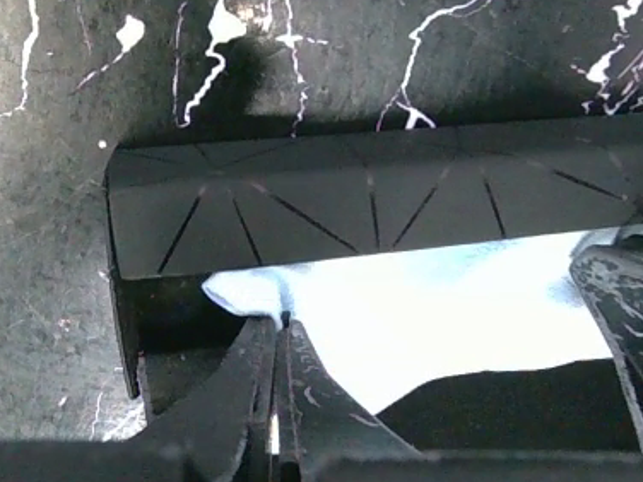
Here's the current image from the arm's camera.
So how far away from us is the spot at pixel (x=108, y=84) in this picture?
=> Looks like 5.8 inches.
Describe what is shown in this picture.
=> Gripper fingers are at a white cloth that lies partly in an open black case with a pattern of lines on its flap, on a dark surface with white marble-like veins.
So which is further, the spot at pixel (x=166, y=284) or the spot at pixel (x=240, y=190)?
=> I think the spot at pixel (x=166, y=284).
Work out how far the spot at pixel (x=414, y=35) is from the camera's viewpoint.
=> I'd estimate 6.3 inches.
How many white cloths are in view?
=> There is one white cloth.
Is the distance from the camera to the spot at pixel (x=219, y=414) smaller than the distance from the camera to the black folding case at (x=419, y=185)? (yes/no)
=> yes
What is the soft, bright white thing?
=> A white cloth
